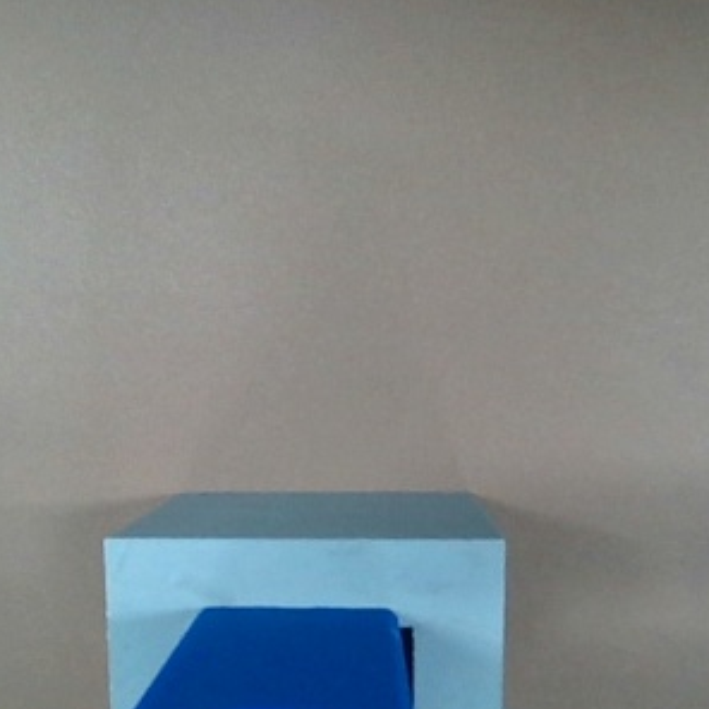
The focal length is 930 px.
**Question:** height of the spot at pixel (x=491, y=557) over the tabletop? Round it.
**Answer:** Its height is 8 cm.

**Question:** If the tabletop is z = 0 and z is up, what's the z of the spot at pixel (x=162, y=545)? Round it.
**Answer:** It's 8 cm up.

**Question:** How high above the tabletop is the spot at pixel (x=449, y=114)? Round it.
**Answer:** It's 0 cm up.

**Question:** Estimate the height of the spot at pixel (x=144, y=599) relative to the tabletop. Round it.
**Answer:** It's 8 cm up.

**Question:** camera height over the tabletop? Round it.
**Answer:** It's 28 cm up.

